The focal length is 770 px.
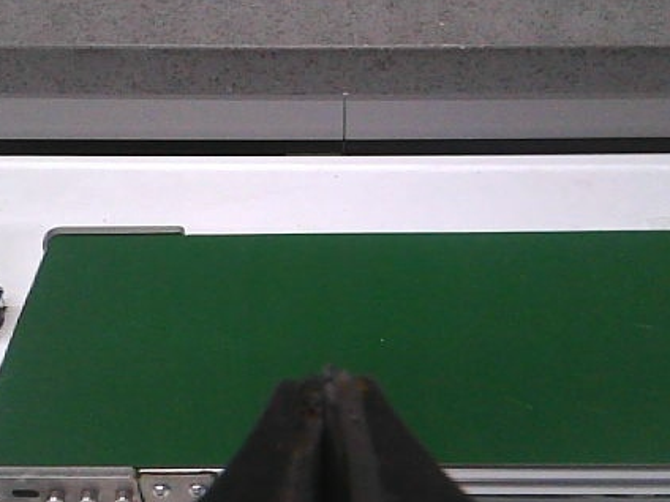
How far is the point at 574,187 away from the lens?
58.0cm

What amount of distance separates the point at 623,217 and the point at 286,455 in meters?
0.511

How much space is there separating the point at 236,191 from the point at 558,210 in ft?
0.770

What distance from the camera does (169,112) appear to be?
1.917 feet

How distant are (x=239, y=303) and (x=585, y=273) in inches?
7.28

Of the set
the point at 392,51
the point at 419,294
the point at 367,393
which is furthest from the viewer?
the point at 392,51

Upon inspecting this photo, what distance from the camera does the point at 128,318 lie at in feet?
1.294

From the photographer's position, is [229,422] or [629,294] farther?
[629,294]

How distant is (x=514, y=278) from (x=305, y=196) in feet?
0.666

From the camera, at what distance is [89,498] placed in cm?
33.0

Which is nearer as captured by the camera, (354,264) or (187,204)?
(354,264)

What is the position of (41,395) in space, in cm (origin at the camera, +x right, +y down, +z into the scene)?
(-13.6, 6.7, 35.9)

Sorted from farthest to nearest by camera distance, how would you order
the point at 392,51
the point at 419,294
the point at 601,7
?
the point at 601,7
the point at 392,51
the point at 419,294

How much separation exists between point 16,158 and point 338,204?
25.7 cm

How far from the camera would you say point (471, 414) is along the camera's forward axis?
0.352 metres

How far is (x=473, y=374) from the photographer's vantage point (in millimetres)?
368

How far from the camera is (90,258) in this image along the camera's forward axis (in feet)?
1.395

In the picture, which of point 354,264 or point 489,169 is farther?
point 489,169

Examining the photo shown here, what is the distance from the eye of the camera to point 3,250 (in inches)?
20.79

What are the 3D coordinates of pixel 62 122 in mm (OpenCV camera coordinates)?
(-208, -98, 590)

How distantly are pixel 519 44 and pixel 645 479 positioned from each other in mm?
316

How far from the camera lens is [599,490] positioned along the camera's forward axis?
0.343 m

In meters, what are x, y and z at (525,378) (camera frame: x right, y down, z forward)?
(0.089, 0.060, 0.367)
